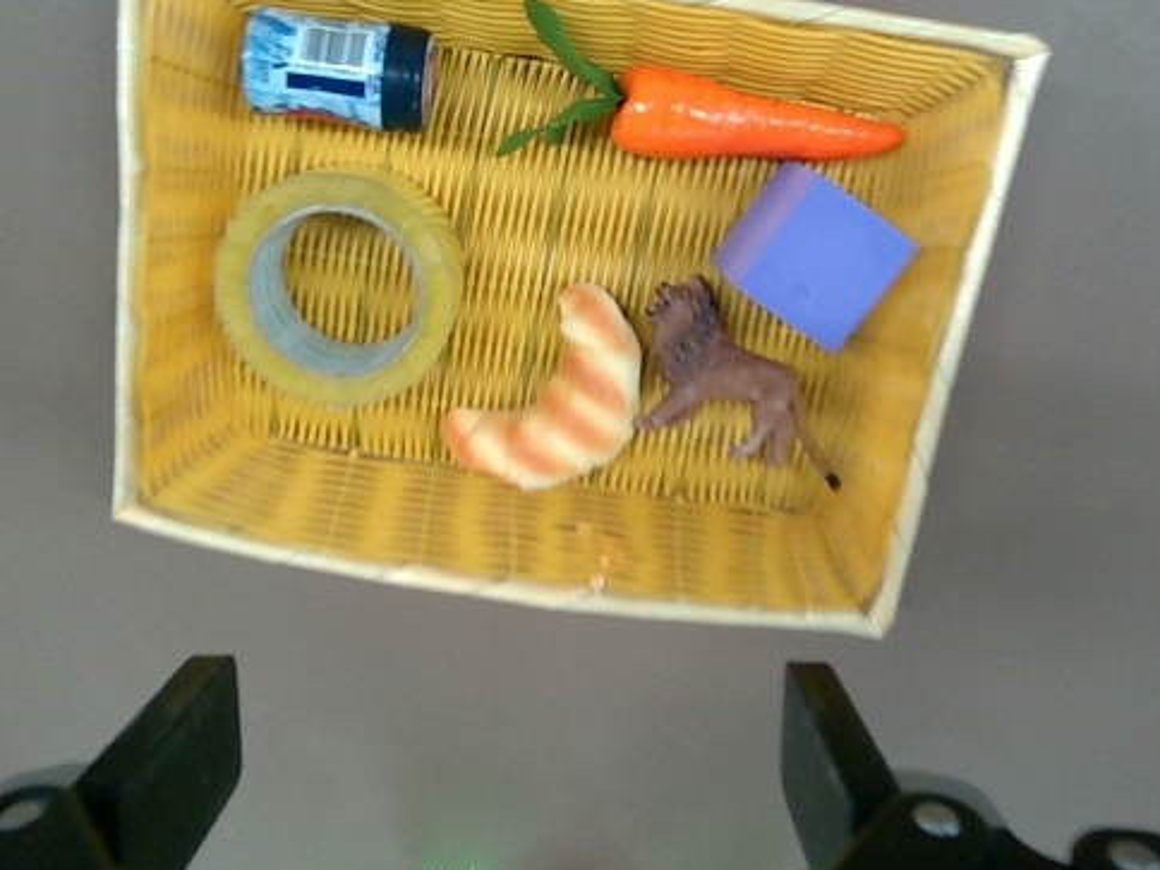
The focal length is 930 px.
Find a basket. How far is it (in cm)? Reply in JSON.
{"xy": [684, 533], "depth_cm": 49.4}
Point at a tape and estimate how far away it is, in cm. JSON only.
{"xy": [331, 372], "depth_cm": 44.7}
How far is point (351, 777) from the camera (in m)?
0.56
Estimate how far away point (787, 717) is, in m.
0.14
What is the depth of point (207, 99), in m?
0.43
